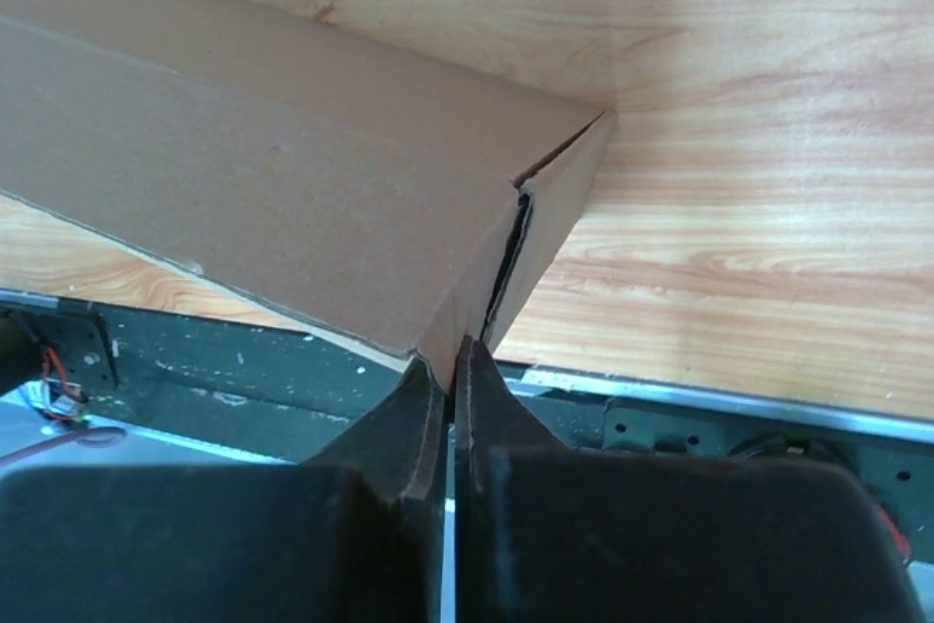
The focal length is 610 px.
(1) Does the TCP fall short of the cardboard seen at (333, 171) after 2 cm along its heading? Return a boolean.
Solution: true
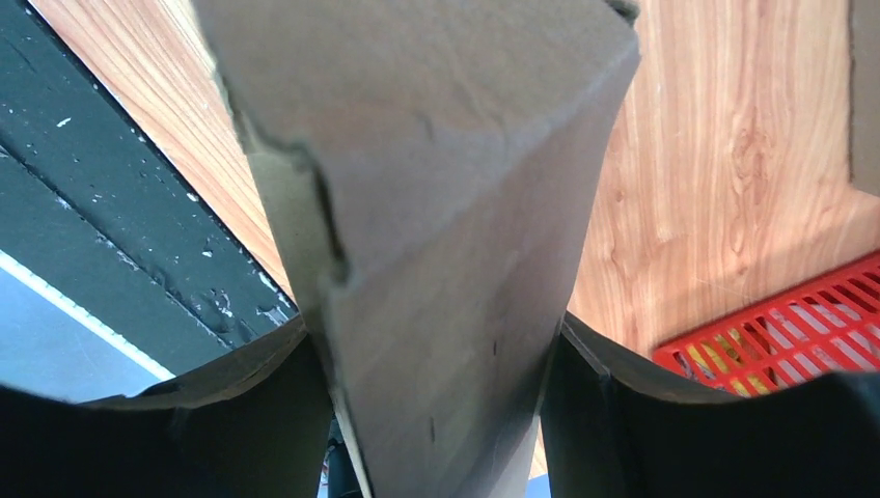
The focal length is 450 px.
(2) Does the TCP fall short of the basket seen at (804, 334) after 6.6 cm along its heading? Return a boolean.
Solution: true
